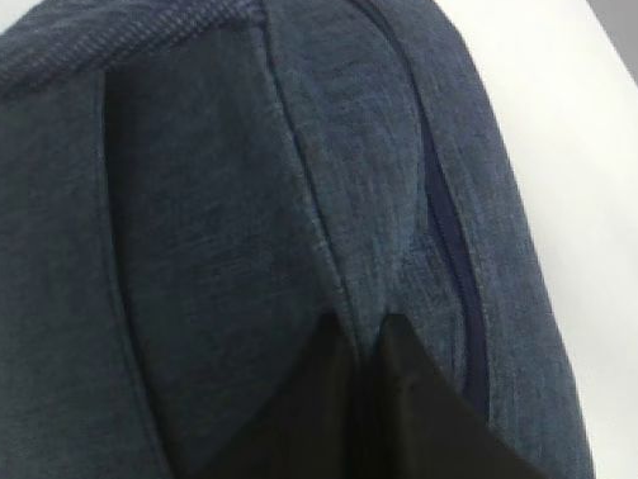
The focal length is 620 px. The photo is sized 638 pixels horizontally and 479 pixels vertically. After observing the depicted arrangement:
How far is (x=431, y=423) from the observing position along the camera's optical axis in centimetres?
8.2

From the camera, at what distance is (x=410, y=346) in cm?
10.3

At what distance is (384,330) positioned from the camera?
11.0cm

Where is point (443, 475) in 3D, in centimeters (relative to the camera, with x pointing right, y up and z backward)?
(1.4, -2.6, -7.0)

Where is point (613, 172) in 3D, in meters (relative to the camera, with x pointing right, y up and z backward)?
(0.243, 0.055, -0.499)

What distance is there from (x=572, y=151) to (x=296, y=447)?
0.47 meters

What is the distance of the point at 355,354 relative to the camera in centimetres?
10.4

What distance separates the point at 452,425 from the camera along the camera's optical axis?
0.267 ft

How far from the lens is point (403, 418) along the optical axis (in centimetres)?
8.3

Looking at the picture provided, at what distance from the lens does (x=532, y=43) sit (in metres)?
0.49

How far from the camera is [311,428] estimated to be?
0.265ft

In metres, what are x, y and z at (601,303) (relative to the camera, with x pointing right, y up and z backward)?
(0.212, -0.048, -0.462)

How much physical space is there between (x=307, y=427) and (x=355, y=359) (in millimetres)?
24

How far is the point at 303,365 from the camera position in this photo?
0.10 meters
